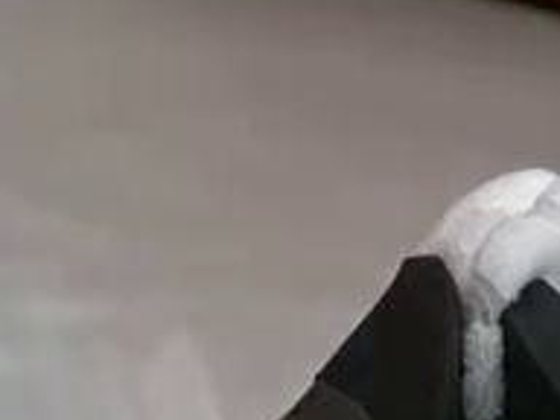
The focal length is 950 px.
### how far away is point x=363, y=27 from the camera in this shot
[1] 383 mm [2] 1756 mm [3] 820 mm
[1]

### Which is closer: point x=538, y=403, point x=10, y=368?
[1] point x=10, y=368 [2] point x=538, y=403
[2]

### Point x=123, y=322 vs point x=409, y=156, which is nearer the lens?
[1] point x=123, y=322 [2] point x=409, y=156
[1]

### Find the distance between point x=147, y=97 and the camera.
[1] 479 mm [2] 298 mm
[2]

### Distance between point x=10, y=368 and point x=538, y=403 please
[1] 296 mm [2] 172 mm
[2]

